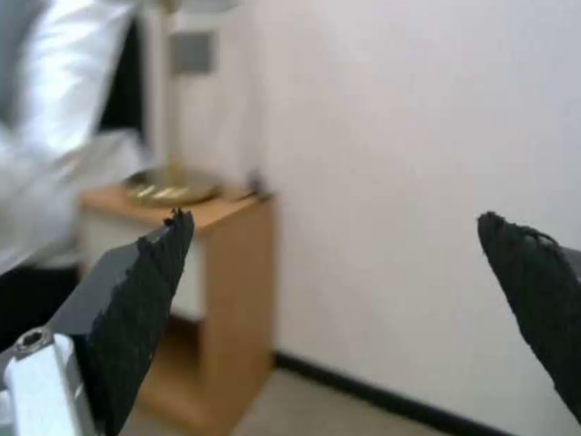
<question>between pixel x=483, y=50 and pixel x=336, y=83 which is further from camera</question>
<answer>pixel x=336, y=83</answer>
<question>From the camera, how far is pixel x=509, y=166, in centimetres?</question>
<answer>74.0</answer>
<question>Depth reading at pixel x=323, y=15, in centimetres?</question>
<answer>87.1</answer>
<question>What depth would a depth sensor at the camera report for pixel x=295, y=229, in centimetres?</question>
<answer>99.7</answer>
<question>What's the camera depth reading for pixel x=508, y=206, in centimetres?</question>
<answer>75.3</answer>
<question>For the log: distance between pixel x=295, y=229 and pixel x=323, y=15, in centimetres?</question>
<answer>43.4</answer>
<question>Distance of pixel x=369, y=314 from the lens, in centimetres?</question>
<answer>94.0</answer>
